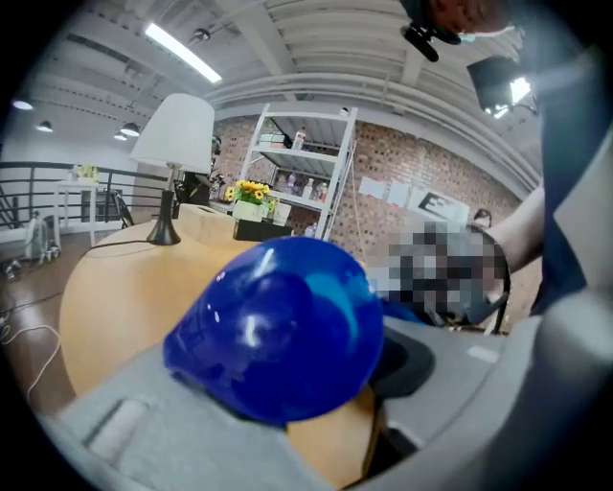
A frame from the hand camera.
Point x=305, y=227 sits six feet from the camera.
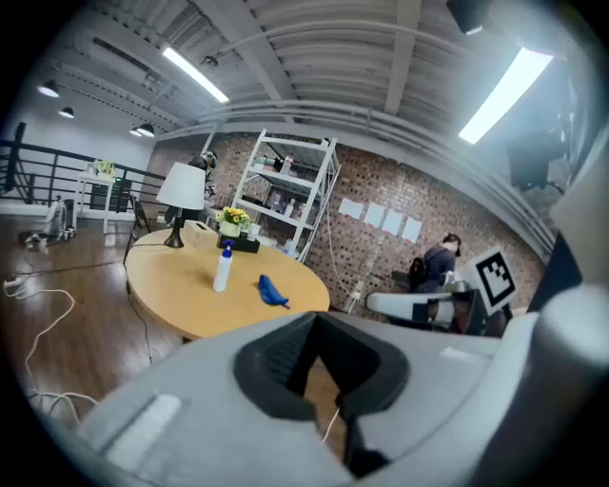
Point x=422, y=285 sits four feet from the camera.
